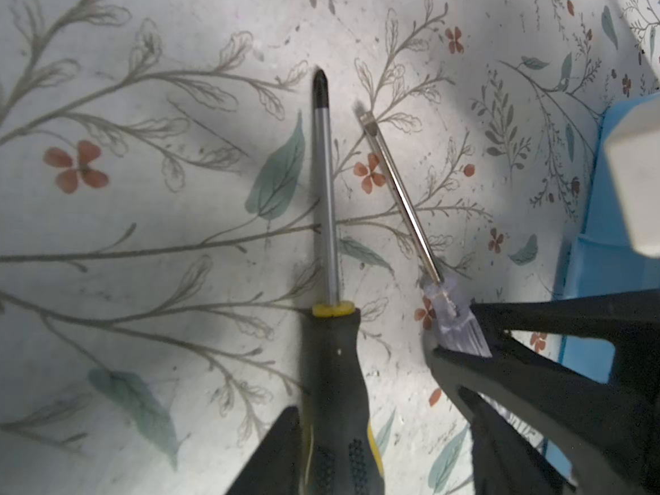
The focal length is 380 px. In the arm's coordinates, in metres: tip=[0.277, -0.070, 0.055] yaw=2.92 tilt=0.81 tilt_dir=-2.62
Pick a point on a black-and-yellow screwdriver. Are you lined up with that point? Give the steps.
Black-and-yellow screwdriver: at (345, 474)
Where the gripper would land, going straight down: (321, 389)
Offset right in the picture ≈ 0.005 m
Offset up in the picture ≈ -0.022 m
Picture right, in the arm's axes = (cos(yaw), sin(yaw)) = (cos(2.92), sin(2.92)) = (-0.976, 0.220)
Picture up, in the arm's axes = (-sin(yaw), cos(yaw)) = (-0.220, -0.976)
Move = offset right × picture right + offset up × picture up = 0.005 × (-0.976, 0.220) + (-0.022) × (-0.220, -0.976) = (0.000, 0.023) m
Target = tip + move = (0.277, -0.070) + (0.000, 0.023) = (0.277, -0.047) m
Length of the move = √(0.000² + 0.023²) = 0.023 m
Lined up (within 0.02 m)? 0.023 ≥ 0.02, so no
